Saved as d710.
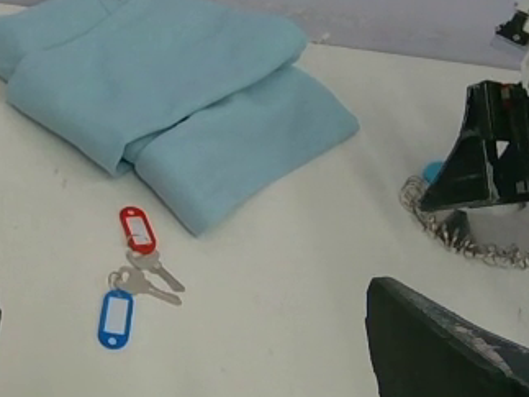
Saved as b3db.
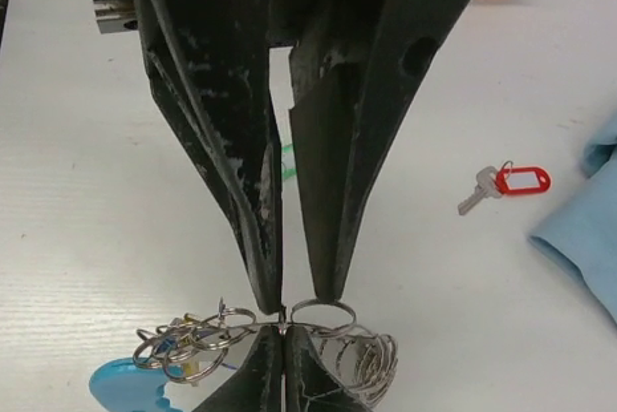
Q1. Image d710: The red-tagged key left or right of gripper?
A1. left

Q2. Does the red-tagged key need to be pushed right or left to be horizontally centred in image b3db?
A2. left

